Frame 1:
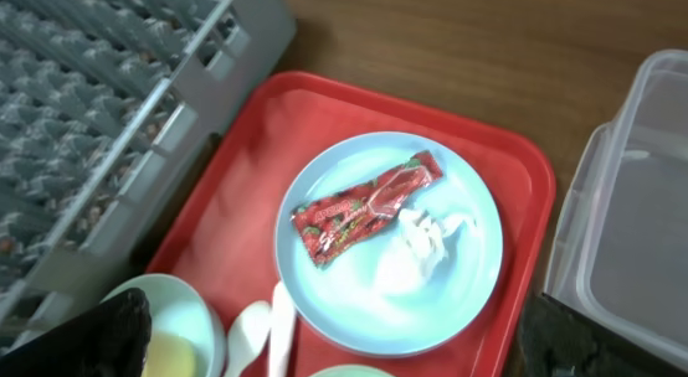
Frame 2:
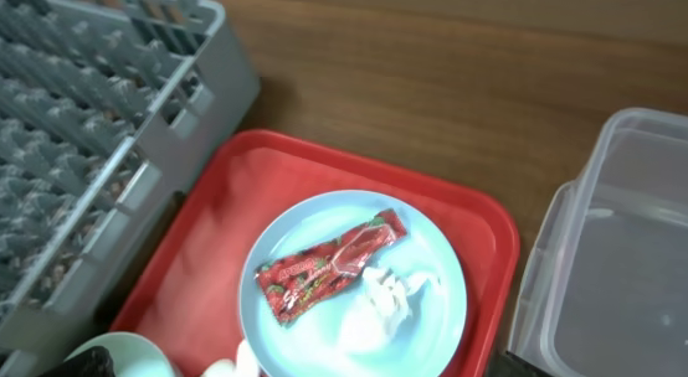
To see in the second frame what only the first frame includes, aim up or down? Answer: down
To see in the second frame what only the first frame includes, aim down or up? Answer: down
